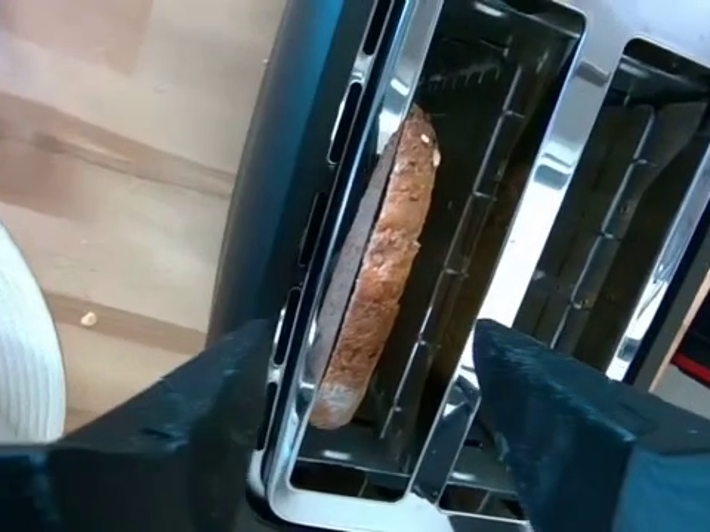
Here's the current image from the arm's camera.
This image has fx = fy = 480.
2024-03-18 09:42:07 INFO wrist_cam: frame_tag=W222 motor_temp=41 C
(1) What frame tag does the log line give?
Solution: W222
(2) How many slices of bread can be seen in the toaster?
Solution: One slice
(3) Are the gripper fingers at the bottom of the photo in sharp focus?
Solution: No, the gripper fingers look blurry.
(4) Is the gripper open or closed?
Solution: The gripper is open, with a gap between its two fingers.
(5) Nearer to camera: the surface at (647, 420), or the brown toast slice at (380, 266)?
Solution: The surface at (647, 420)
